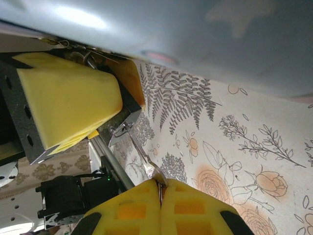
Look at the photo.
- The point at (200,88) vs the point at (245,167): is the first one nearer the camera?
- nope
- How far does the point at (102,191) lie from the point of view of this shot?
- Around 398 mm.
- Which of the point at (182,111) and the point at (285,205) is at the front, depth-wise?
- Looks like the point at (285,205).
- The point at (51,226) — depth?
- That's 349 mm.
- please estimate depth for the point at (193,170)
- Roughly 184 mm.
- distance from the point at (193,170) to the point at (182,111)?
- I'd say 57 mm.
